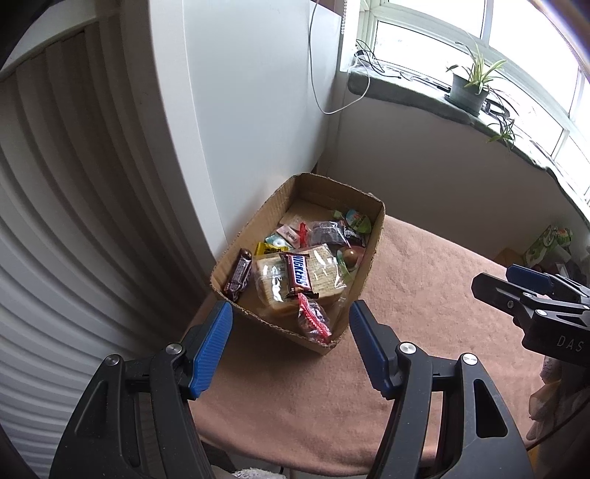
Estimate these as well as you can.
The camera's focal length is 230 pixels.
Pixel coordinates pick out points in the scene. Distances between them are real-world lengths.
1. What is the direct line distance between pixel (299, 78) and pixel (138, 276)? Round it.
47 cm.
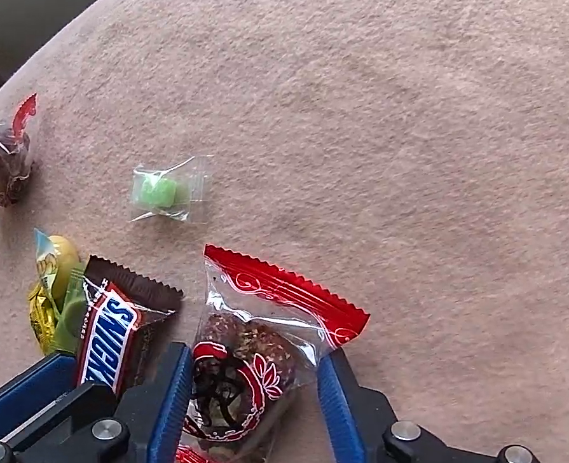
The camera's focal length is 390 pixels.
2. What is the direct line distance between pixel (378, 206) and pixel (145, 178)? Round it.
9 cm.
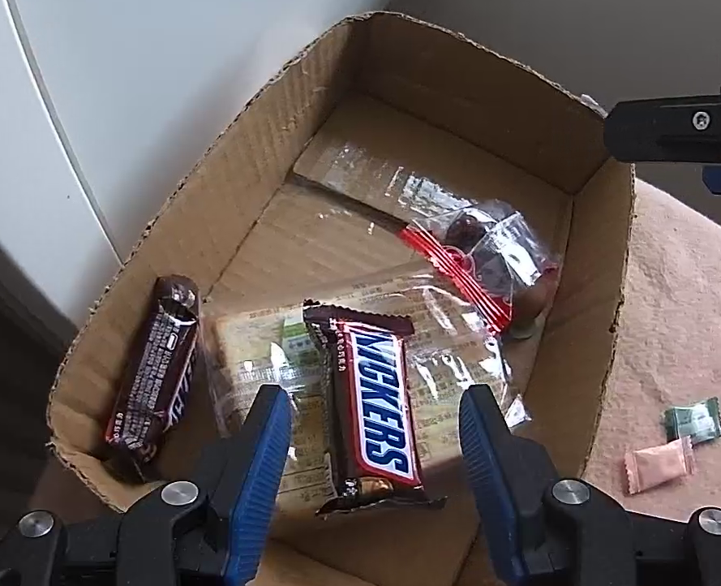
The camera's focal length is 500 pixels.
3. What is the direct line distance between pixel (534, 107) and pixel (562, 412)? Round it.
16 cm.
